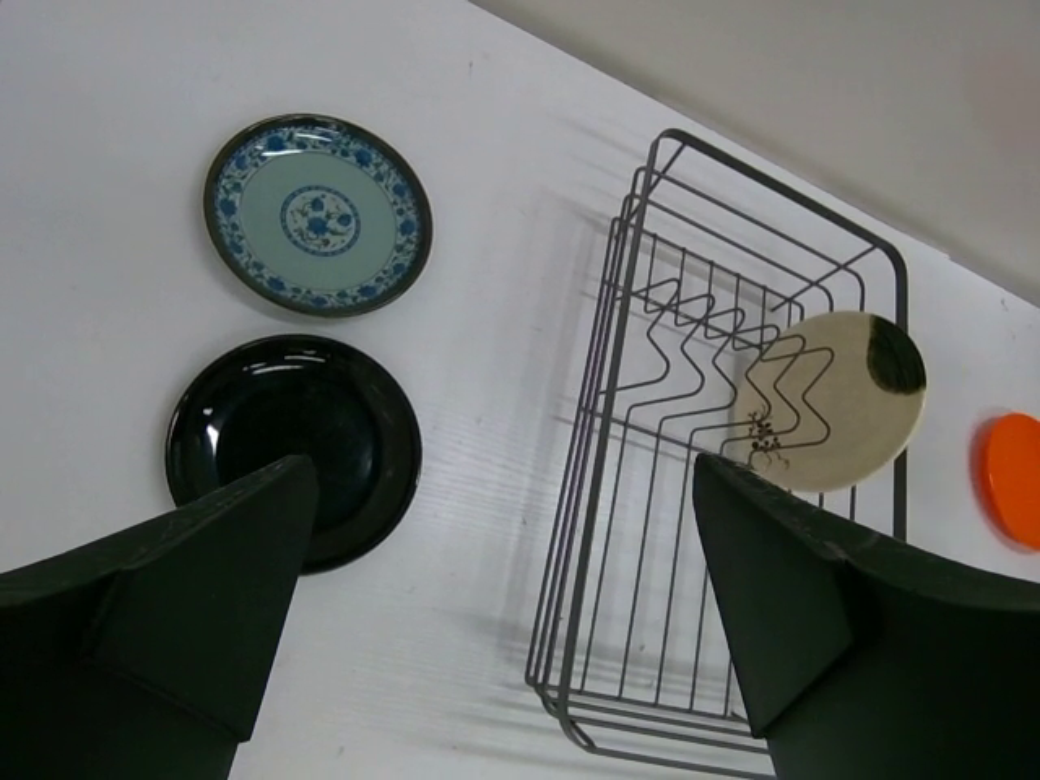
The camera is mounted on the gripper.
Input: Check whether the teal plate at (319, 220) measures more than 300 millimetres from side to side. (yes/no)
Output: no
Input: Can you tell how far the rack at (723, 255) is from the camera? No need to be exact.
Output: approximately 59 centimetres
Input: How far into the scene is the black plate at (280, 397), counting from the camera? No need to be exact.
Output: approximately 40 centimetres
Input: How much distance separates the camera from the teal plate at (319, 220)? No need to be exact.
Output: approximately 44 centimetres
